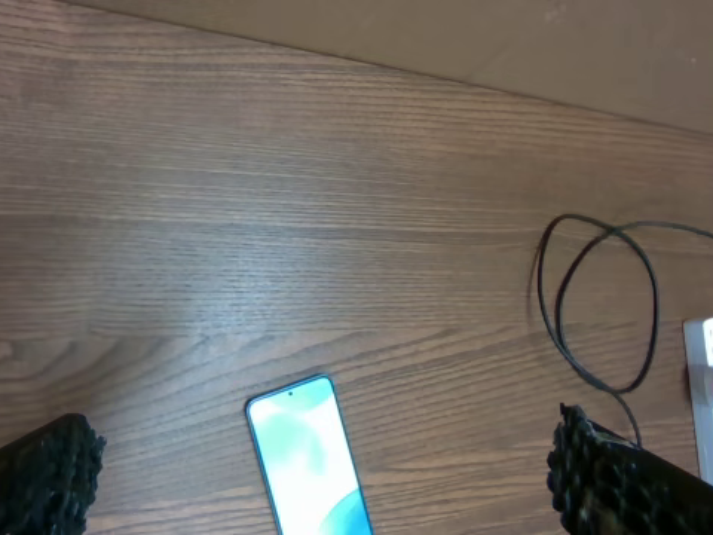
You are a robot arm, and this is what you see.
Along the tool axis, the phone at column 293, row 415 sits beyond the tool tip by 23 cm.
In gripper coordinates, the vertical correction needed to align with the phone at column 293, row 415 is 21 cm down.
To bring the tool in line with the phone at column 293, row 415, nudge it left.
